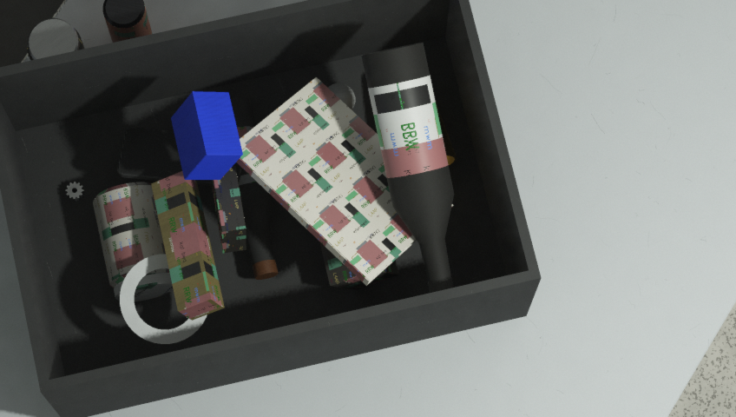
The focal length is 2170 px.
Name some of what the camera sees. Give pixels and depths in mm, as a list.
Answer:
- jar (131, 237): 2700 mm

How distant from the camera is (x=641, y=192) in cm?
281.2

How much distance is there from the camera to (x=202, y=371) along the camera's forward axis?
2.62 meters

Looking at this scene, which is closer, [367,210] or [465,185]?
[367,210]

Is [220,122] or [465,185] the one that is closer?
[220,122]

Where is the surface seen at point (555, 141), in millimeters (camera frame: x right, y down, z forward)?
(244, -88, 2828)

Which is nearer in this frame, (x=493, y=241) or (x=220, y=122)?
(x=220, y=122)

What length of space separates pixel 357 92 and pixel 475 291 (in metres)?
0.41

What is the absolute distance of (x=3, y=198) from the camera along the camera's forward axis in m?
2.58

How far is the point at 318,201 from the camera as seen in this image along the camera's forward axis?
2.62 meters

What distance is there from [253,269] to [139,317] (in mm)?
168

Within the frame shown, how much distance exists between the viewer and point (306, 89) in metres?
2.69

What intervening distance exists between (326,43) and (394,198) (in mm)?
275

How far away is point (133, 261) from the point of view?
8.833 ft

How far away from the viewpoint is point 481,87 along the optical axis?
2616 millimetres

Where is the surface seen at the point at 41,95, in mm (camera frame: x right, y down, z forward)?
(-408, -142, 2710)

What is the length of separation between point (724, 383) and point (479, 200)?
99.5 cm

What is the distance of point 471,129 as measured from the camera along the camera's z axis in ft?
9.19
